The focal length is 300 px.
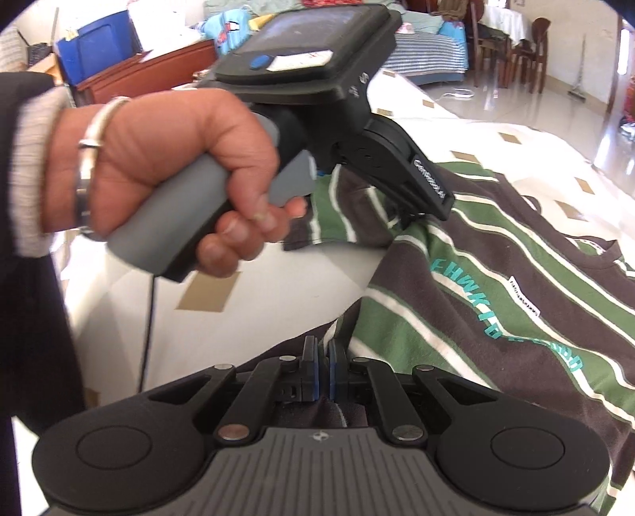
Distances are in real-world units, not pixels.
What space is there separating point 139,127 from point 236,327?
146 millimetres

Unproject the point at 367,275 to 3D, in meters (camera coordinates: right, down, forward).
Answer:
(0.036, 0.000, 0.224)

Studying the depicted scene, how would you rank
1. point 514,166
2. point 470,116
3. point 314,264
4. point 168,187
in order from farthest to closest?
point 470,116 → point 514,166 → point 314,264 → point 168,187

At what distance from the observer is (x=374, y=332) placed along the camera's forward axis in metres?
0.164

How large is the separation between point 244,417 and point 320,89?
12.1 cm

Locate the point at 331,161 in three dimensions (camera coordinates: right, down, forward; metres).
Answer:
(0.008, -0.072, 0.179)

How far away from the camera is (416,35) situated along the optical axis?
125.4 centimetres

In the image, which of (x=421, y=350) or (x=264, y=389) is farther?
(x=421, y=350)

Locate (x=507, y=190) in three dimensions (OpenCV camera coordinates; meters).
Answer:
(0.195, -0.088, 0.255)

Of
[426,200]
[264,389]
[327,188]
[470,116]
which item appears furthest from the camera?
[470,116]

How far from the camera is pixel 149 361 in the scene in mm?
190

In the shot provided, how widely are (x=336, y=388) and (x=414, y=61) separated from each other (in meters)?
1.766

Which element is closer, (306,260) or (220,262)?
(220,262)

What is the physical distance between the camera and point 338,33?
0.110m

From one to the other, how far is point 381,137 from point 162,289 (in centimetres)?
21.0

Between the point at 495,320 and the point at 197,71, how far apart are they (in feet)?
3.340

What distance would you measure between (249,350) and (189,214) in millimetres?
105

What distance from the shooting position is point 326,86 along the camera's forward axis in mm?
107

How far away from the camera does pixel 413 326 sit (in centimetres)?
16.4

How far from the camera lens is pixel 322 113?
0.132m

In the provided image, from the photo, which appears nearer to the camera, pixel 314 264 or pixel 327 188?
pixel 314 264

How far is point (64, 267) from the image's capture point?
309 millimetres

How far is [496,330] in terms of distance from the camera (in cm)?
16.8
